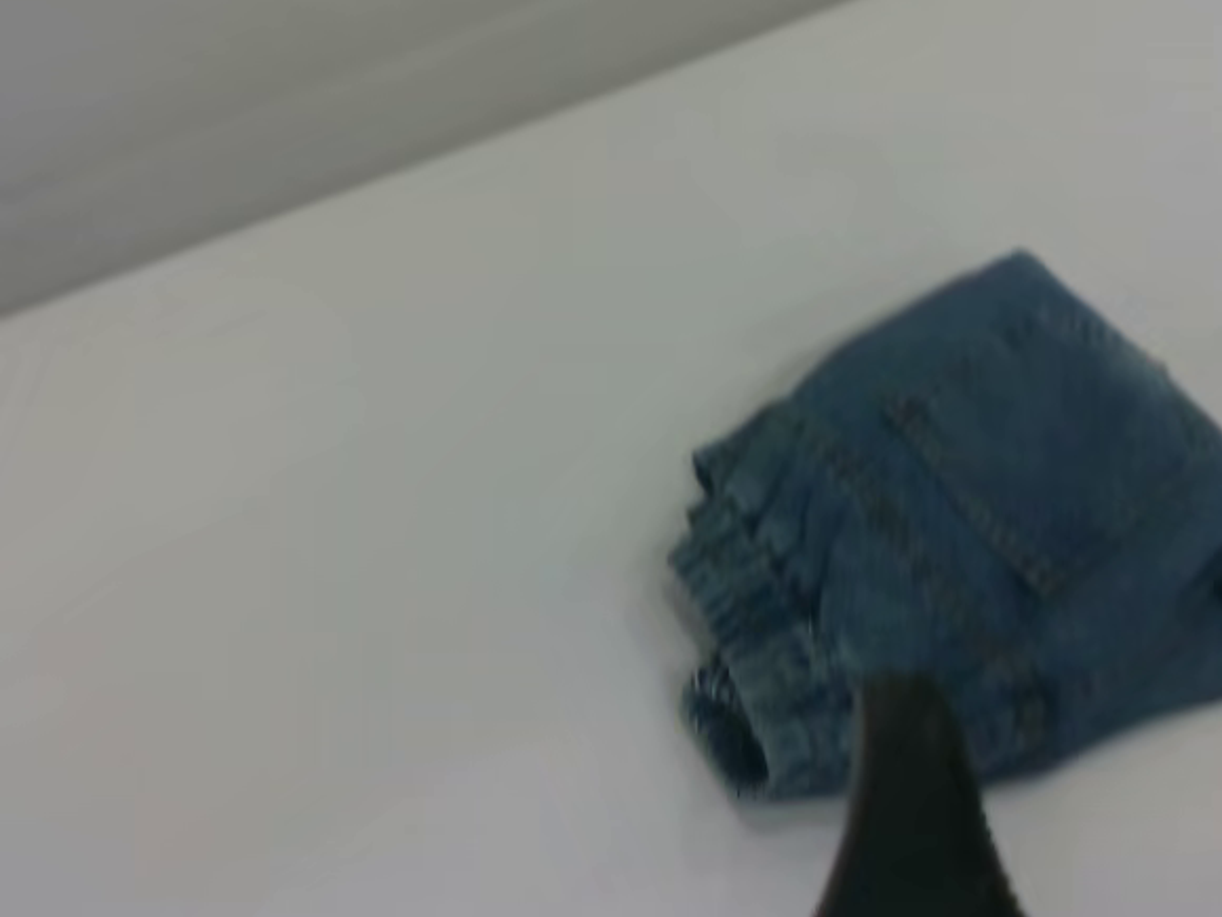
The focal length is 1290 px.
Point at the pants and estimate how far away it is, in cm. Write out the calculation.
Pixel: (1010, 506)
Endpoints: (890, 316), (1061, 763)
Size in pixels = sqrt((1061 - 890)^2 + (763 - 316)^2) = 479 px
True size ≈ 23.8 cm
Distance = focal length * true size / size in pixels = 1290 * 23.8 / 479 = 64.1 cm
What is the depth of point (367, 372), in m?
0.664
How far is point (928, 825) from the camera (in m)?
0.096
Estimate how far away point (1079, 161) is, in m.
0.765
